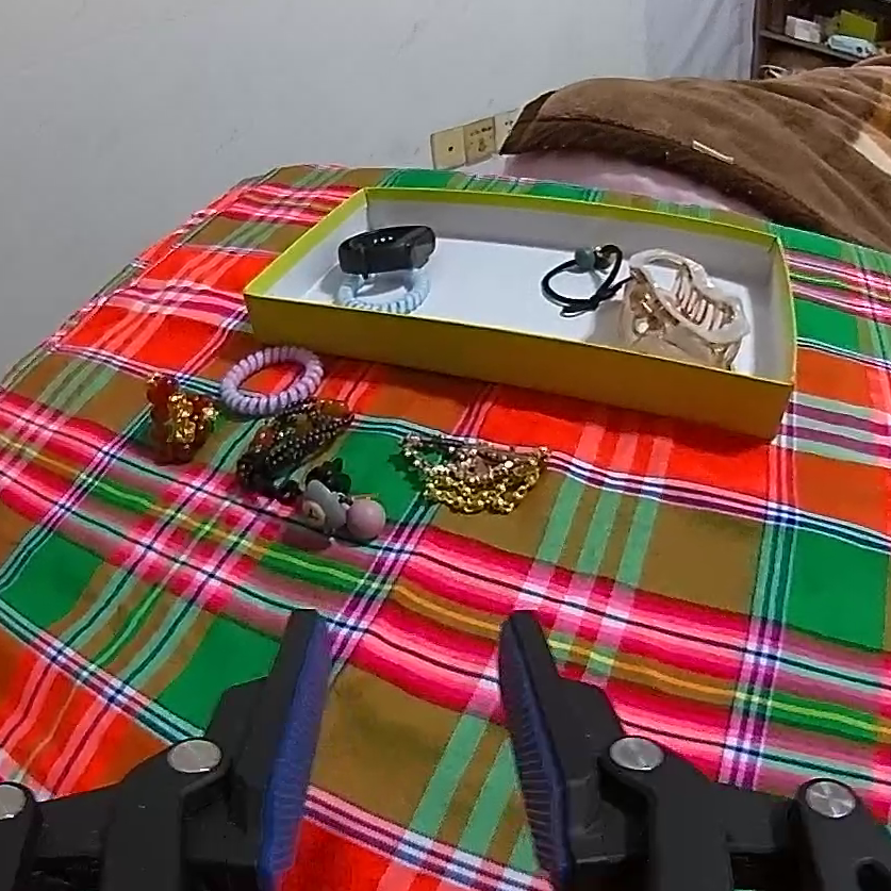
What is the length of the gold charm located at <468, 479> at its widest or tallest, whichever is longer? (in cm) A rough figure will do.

5 cm

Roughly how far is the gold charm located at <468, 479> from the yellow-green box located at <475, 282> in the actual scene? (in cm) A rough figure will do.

16 cm

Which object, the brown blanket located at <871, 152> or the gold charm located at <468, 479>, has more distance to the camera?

the brown blanket

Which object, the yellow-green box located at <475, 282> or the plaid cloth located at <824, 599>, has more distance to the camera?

the yellow-green box

